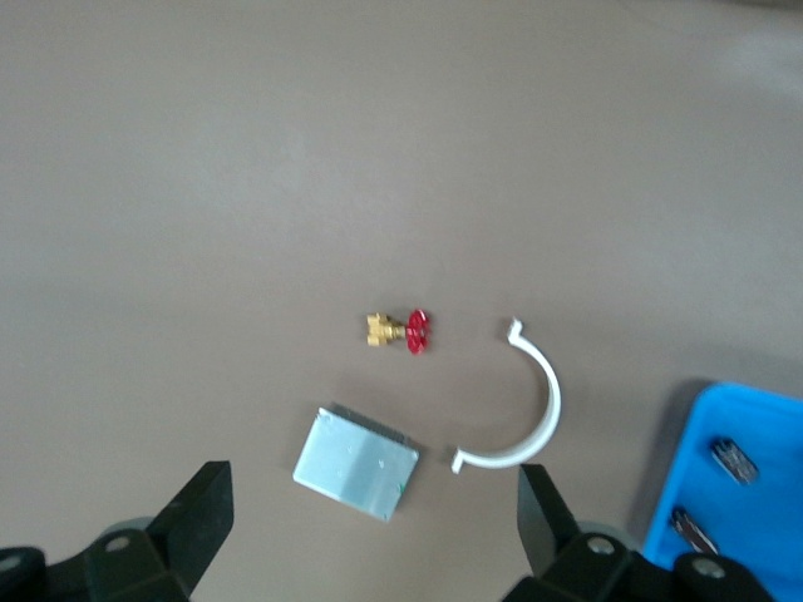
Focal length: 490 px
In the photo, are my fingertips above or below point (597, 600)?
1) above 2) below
1
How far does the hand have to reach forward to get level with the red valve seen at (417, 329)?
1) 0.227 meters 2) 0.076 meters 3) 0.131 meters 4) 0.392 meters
4
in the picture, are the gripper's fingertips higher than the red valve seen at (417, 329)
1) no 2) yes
1
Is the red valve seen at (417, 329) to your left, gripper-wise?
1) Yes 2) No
2
